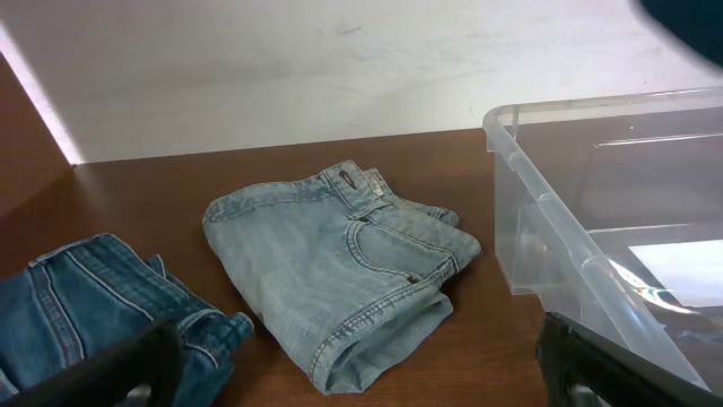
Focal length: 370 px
For the fingertips to be even with the denim at column 340, row 253, the arm must advance 8.3 inches.
The left/right gap between the gripper fingers and the denim at column 340, row 253 measures 0.8 inches to the left.
